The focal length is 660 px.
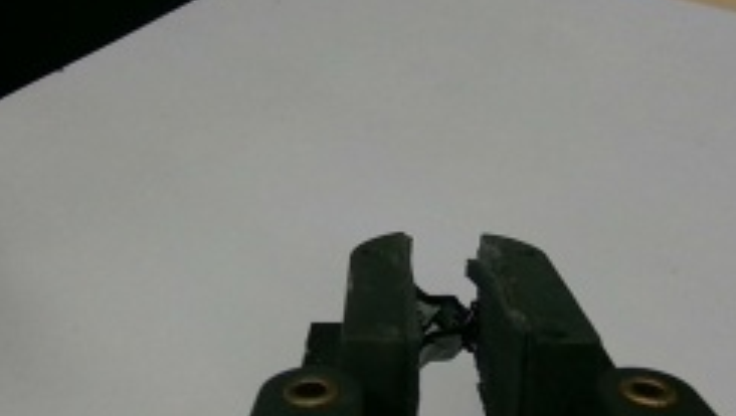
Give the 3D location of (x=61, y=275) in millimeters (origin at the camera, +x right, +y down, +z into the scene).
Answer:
(-124, 28, 267)

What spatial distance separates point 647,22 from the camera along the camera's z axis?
0.34 metres

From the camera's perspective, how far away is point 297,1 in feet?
1.37

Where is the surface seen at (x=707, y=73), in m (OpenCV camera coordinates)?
(0.158, -0.062, 0.303)

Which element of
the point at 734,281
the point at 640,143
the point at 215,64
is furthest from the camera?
the point at 215,64

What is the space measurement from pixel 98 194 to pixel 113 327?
84mm

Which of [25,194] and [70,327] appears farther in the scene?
[25,194]

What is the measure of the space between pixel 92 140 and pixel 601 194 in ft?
0.81

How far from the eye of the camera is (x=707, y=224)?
23.7 centimetres

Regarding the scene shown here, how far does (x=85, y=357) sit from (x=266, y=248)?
0.252ft

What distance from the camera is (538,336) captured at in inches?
2.91

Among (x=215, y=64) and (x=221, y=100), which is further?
(x=215, y=64)

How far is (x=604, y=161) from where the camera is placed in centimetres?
27.0

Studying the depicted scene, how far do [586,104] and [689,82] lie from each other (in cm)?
4.9

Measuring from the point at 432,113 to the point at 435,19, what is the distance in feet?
0.29

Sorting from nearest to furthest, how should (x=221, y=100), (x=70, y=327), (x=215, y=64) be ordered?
(x=70, y=327), (x=221, y=100), (x=215, y=64)

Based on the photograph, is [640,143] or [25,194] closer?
[640,143]

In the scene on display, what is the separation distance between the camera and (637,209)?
0.813ft

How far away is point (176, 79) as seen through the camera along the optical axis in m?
0.37

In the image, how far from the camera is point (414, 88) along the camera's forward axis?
12.94 inches

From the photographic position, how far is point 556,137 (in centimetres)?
28.6

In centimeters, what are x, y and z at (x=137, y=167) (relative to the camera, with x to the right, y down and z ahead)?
(-10.9, -1.9, 31.4)

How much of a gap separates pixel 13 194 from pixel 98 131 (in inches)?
2.06
